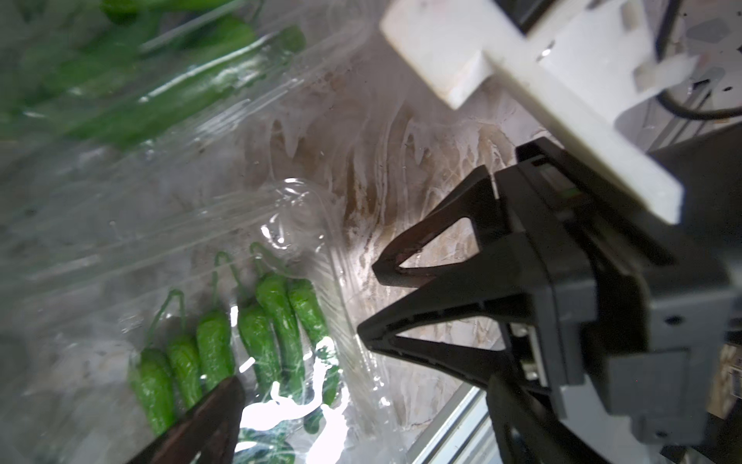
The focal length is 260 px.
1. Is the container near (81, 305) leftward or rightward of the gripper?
Left.
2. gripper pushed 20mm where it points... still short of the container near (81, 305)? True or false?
True.
